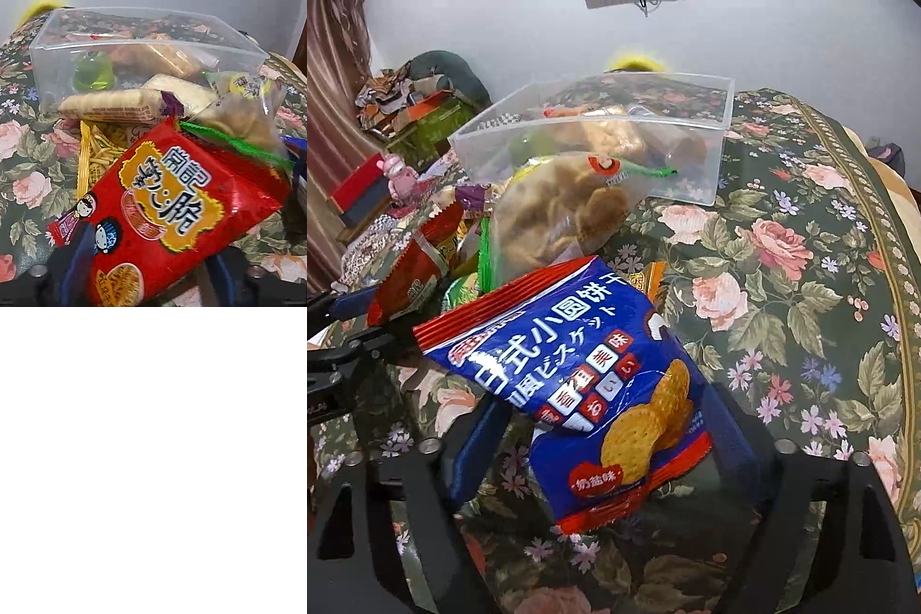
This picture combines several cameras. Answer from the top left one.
[request] Please work out how wide the long wrapped biscuit roll @ <110, 106> is.
[reply] 2.2 cm
[request] Out of the red snack packet @ <168, 214> and the long wrapped biscuit roll @ <110, 106>, which one is the farther away?
[reply] the long wrapped biscuit roll
[request] For the log: distance between the red snack packet @ <168, 214> and the green jelly cup @ <93, 73>?
[reply] 16.6 cm
